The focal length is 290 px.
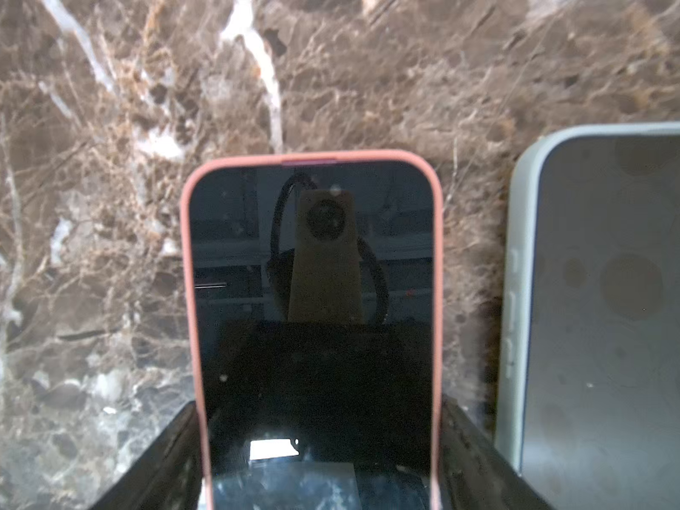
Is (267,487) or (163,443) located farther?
(267,487)

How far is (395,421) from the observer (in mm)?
90

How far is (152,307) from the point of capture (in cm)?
9.3

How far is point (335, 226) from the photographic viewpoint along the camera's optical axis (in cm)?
8.6

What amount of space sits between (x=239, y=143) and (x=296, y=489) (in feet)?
0.344

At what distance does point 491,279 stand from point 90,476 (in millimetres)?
156

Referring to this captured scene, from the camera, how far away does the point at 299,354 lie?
8.8cm

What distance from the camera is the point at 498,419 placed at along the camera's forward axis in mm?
97

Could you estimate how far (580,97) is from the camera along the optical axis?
91 millimetres

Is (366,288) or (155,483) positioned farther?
(366,288)

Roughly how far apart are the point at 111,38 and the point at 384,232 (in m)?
0.102

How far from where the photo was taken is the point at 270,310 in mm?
88

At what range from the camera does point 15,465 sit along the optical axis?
97mm

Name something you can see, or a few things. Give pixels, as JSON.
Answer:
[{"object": "pink phone case", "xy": [313, 156]}]

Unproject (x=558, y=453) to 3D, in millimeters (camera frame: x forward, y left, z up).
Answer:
(92, -66, -56)

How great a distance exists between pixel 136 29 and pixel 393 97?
3.25 inches

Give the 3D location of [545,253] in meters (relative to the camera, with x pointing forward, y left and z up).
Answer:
(0.084, -0.057, 0.001)
